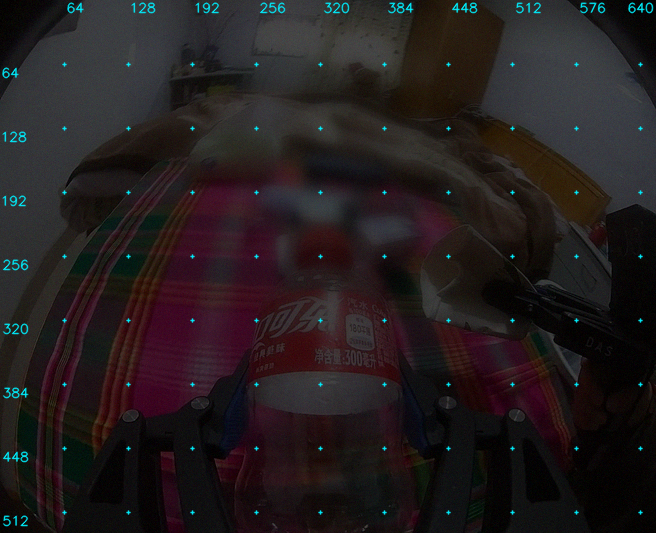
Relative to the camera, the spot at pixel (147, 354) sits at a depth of 14.9 cm.
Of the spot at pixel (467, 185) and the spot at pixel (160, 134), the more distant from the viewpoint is the spot at pixel (467, 185).
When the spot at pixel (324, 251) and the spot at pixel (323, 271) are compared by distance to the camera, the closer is the spot at pixel (323, 271).
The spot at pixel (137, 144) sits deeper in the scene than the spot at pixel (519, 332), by 25.4 cm.
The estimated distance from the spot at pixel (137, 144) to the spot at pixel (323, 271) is 62.4 cm.
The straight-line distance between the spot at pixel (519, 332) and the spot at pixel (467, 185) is 72.1 cm.
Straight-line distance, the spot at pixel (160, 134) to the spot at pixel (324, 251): 60.5 cm.
